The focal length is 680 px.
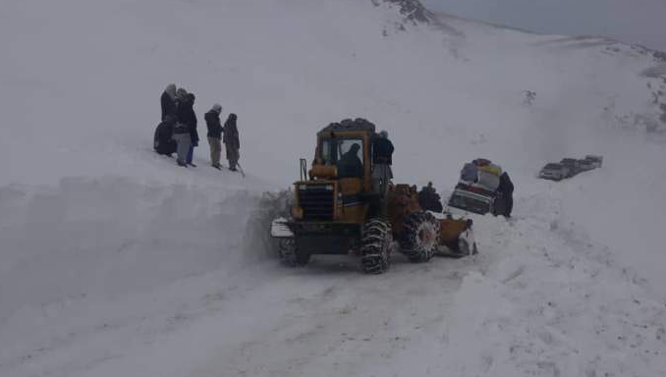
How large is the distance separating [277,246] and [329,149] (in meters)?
2.18

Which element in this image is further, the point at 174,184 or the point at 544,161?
the point at 544,161

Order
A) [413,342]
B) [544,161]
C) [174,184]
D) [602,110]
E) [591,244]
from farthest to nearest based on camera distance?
1. [602,110]
2. [544,161]
3. [591,244]
4. [174,184]
5. [413,342]

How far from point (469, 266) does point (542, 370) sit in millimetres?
6580

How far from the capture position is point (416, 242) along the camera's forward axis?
12504 mm

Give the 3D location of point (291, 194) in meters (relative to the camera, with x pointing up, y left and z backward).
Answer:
(-0.13, 0.85, -13.88)

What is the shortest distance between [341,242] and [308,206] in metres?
0.84

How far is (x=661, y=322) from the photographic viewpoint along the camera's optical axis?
7.50 meters

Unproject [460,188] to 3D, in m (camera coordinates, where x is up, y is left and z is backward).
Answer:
(-0.02, -4.18, -22.34)

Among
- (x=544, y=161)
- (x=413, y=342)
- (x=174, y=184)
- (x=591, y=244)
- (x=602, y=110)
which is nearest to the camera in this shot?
(x=413, y=342)

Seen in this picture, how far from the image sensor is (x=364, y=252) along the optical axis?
11668 mm

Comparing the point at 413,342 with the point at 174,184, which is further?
the point at 174,184

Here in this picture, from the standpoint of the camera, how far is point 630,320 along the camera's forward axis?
7341 millimetres

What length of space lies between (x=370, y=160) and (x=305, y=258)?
2203 mm

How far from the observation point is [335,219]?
11.7m

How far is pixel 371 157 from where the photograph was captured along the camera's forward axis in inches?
504

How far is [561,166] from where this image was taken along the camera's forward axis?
41777mm

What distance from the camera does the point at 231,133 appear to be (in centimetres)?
1675

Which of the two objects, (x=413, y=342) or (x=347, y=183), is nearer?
(x=413, y=342)

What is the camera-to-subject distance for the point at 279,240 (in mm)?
12936

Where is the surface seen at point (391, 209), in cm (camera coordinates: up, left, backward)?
(-41, -112, -1308)

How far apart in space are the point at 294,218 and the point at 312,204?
1.45ft

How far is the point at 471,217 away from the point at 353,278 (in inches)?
368
